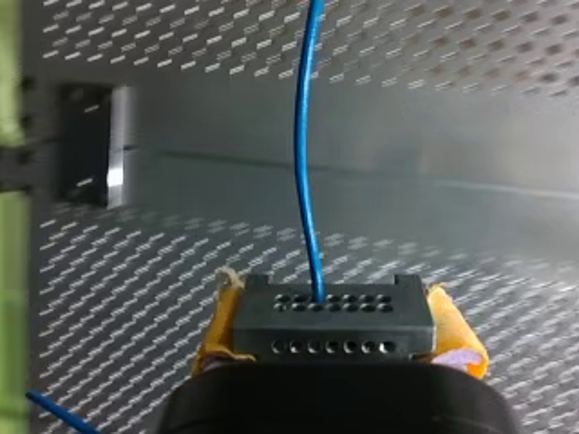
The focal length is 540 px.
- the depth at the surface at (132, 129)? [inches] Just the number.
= 18.1
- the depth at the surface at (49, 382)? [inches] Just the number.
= 20.3
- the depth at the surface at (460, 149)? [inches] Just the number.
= 15.9
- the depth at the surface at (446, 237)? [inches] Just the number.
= 16.5
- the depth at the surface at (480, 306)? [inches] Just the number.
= 16.6
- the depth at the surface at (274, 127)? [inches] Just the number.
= 17.1
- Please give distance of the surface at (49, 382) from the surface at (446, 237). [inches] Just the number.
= 15.0
